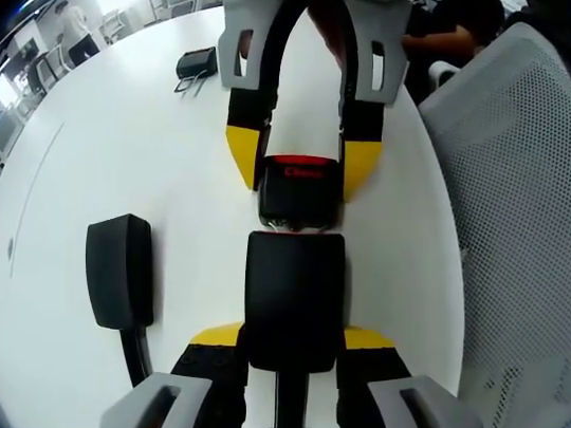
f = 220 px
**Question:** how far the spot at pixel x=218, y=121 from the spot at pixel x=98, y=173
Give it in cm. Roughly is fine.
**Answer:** 14

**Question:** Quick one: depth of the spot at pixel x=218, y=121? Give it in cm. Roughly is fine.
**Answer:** 18

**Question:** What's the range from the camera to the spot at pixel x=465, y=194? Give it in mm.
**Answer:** 157

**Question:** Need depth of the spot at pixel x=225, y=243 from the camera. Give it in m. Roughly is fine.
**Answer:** 0.14

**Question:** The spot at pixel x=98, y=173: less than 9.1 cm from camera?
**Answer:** no

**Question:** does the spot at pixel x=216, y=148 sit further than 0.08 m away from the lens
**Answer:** yes

